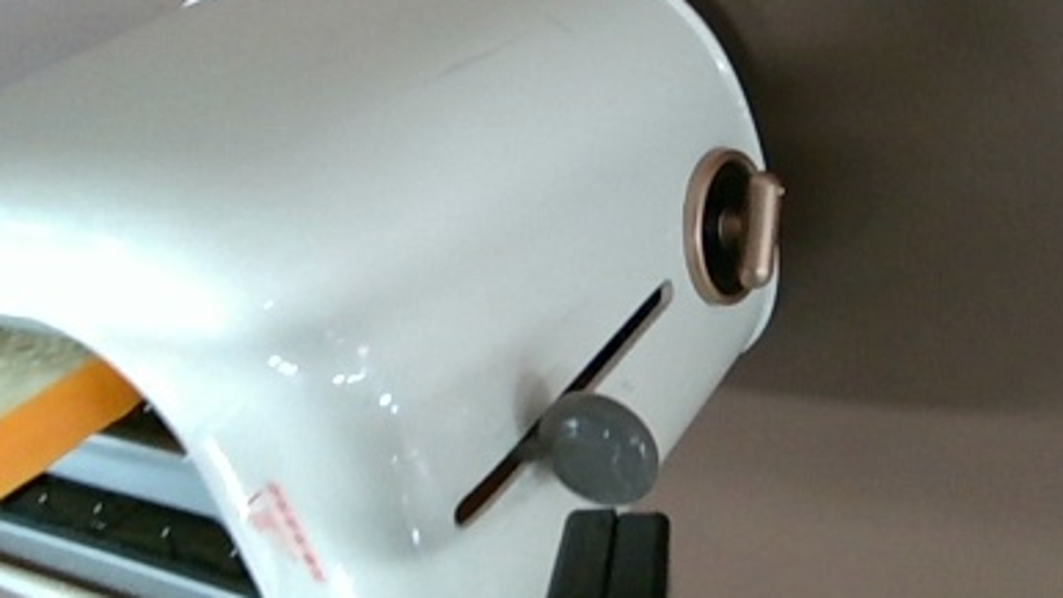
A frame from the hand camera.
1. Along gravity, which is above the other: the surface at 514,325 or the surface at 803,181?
The surface at 514,325.
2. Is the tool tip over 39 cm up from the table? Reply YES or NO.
NO.
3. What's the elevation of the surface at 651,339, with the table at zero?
8.2 cm.
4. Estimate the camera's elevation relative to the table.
24.7 cm.
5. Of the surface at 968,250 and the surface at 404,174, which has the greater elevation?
The surface at 404,174.
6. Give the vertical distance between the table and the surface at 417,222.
12.1 cm.
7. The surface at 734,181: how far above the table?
3.5 cm.
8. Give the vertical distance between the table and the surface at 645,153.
6.1 cm.
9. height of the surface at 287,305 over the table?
14.9 cm.
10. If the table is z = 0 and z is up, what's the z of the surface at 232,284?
15.1 cm.
